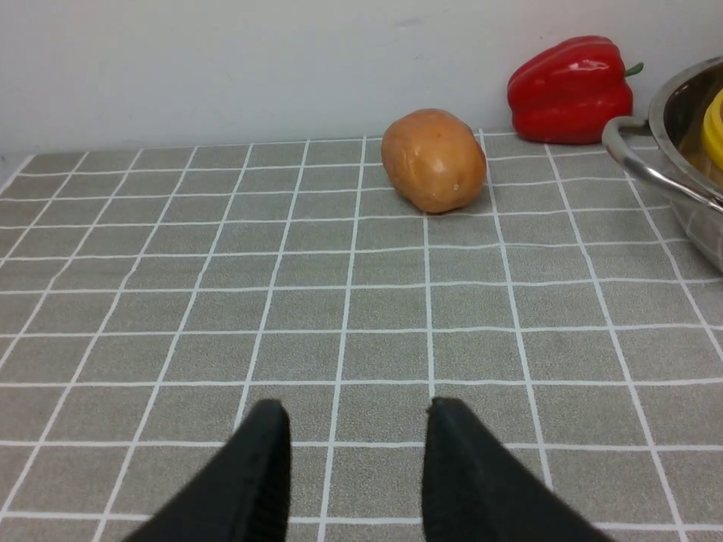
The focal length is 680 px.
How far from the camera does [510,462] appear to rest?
0.306 ft

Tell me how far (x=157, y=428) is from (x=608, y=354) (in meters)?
0.219

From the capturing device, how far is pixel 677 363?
32.9 centimetres

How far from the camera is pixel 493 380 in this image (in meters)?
0.326

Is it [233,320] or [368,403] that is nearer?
[368,403]

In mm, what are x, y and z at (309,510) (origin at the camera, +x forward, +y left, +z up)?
(272, 21, -96)

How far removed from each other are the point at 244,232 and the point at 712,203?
271 mm

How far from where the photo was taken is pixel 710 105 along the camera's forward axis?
0.391 metres

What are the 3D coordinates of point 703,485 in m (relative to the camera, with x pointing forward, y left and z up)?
(0.273, -0.135, -0.085)

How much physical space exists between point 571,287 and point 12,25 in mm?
449

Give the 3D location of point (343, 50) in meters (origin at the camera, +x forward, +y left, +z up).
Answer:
(0.529, 0.014, 0.171)

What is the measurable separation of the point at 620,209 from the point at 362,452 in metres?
0.254

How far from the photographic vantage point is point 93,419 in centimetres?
31.7

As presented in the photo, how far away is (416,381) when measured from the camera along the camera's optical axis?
1.073 ft

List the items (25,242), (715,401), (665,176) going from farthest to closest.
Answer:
1. (25,242)
2. (665,176)
3. (715,401)

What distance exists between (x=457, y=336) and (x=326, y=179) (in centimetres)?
19.6

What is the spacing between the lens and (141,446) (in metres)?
0.303

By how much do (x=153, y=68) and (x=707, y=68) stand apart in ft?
1.296

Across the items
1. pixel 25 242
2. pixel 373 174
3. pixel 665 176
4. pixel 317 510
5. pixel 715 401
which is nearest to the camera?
pixel 317 510

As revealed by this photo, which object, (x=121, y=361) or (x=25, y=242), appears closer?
(x=121, y=361)

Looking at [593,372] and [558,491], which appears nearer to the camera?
[558,491]

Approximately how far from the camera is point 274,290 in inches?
15.49

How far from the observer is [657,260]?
39.9 centimetres
